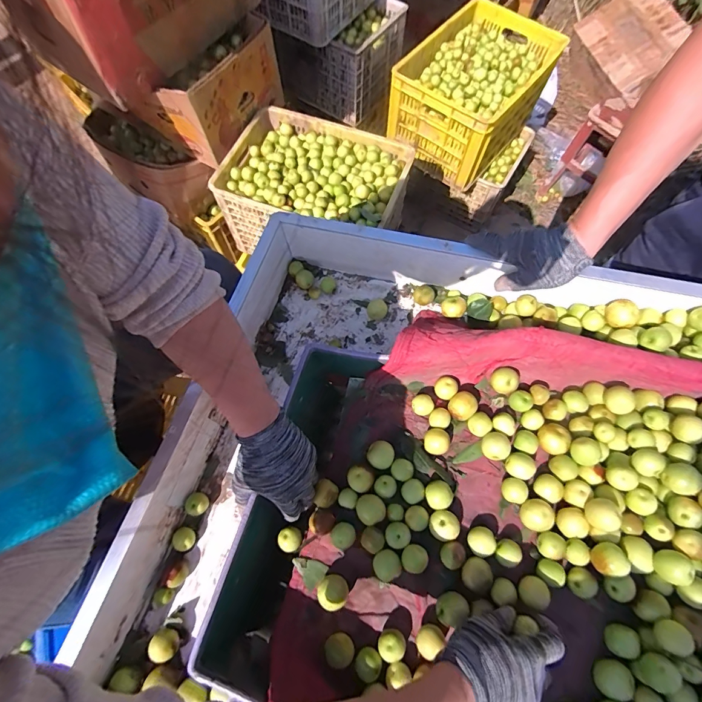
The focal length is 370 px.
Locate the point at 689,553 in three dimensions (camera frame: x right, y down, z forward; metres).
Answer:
(0.381, 0.228, 0.419)

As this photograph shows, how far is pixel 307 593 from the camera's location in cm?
46.8

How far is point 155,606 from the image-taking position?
1.600ft

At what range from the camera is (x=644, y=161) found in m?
0.41

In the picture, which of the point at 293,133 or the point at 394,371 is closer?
the point at 394,371

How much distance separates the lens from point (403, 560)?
456 millimetres

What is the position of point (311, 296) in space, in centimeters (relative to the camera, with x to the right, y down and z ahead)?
(-7.0, -9.5, 65.3)

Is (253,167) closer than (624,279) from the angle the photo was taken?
No

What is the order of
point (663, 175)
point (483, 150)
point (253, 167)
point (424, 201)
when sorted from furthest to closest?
1. point (424, 201)
2. point (483, 150)
3. point (253, 167)
4. point (663, 175)

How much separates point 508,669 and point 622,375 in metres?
0.37

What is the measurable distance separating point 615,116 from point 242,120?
139.5cm

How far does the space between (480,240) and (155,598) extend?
0.64 meters

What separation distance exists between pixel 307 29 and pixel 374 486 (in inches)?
54.48

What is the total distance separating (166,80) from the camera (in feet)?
2.93

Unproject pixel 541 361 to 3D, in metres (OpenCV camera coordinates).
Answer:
(0.261, 0.014, 0.509)

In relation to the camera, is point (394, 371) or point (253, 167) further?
point (253, 167)

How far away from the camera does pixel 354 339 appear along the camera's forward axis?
618 millimetres

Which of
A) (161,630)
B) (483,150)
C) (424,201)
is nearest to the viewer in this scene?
(161,630)

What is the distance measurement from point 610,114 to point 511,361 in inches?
59.80

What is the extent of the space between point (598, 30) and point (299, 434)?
8.592 ft

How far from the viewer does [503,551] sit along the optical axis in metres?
0.45

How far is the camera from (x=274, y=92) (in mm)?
1094

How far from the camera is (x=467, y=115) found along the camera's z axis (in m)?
1.13
